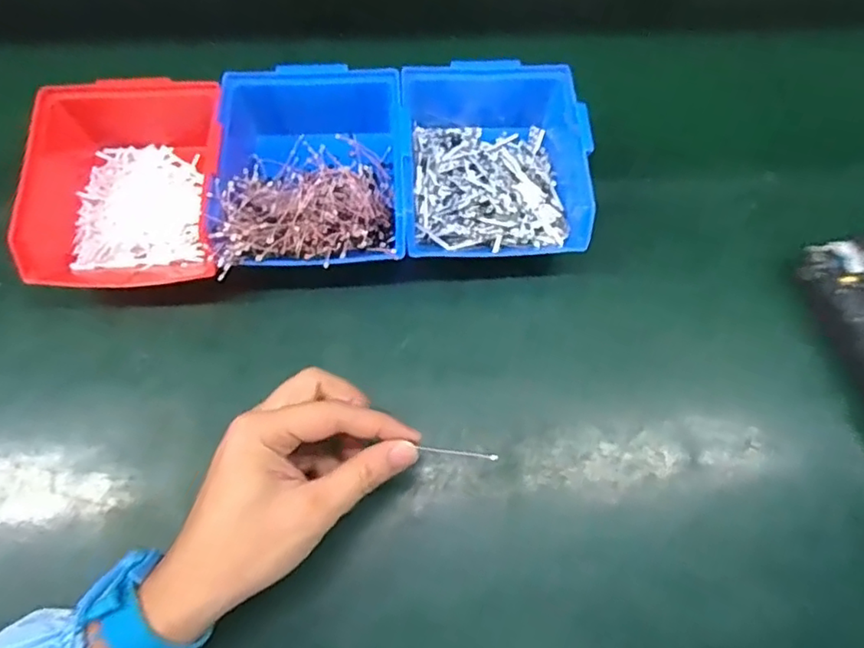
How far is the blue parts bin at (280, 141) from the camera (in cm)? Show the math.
Edges: (302, 64), (302, 266)
Physical size ≈ 14.1 cm
Size in pixels = 266 - 64 = 202 px
Focal length ≈ 600 px
Distance = focal length · physical size / size in pixels = 600 · 14.1 / 202 = 41.9 cm
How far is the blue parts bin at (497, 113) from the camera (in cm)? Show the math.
Edges: (499, 60), (499, 256)
Physical size ≈ 14.2 cm
Size in pixels = 256 - 60 = 196 px
Distance = focal length · physical size / size in pixels = 600 · 14.2 / 196 = 43.5 cm
